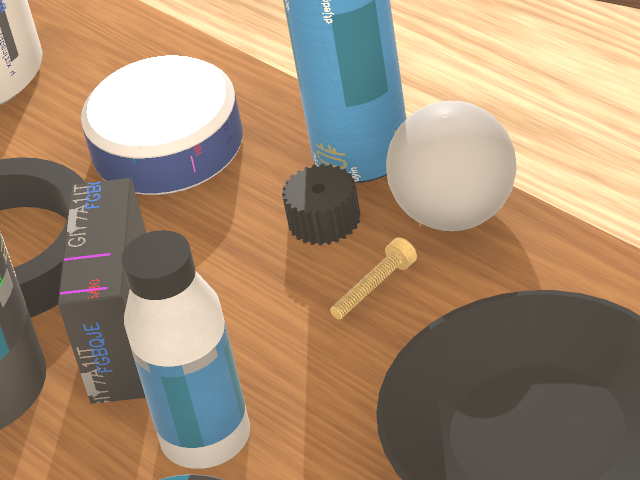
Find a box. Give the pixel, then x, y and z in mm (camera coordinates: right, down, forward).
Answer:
(100,286), at (-101, 21, 874)

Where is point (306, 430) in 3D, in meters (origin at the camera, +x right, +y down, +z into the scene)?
(-0.006, 0.089, 0.886)

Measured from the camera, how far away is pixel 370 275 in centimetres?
94.0

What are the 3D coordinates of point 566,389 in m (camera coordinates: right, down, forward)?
(0.114, 0.069, 0.877)

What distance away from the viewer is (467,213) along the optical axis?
3.072 ft

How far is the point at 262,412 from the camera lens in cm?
89.8

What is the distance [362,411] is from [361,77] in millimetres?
175

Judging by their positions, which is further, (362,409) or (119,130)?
(119,130)

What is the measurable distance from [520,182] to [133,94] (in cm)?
102.1

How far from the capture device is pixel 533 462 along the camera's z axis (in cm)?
84.8

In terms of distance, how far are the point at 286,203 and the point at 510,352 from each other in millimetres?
150

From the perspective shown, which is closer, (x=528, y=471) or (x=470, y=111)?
(x=528, y=471)

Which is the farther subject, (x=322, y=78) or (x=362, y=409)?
(x=322, y=78)

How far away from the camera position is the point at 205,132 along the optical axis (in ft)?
3.296

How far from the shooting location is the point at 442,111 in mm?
939

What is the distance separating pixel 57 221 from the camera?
3.343ft

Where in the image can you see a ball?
(451, 165)

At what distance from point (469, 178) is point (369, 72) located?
7.8 cm

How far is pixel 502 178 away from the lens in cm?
93.6
